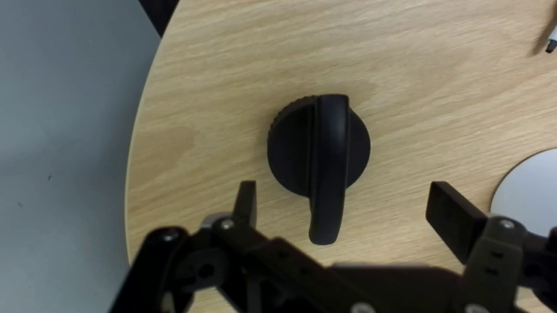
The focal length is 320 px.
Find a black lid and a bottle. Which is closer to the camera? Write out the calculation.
Black lid: pixel (330, 147), depth ~ 16.7 cm
Bottle: pixel (533, 191), depth ~ 22.7 cm
Comparison: 16.7 < 22.7
Answer: black lid
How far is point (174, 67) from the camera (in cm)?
20.0
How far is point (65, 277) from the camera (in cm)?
27.5
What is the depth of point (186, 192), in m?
0.236
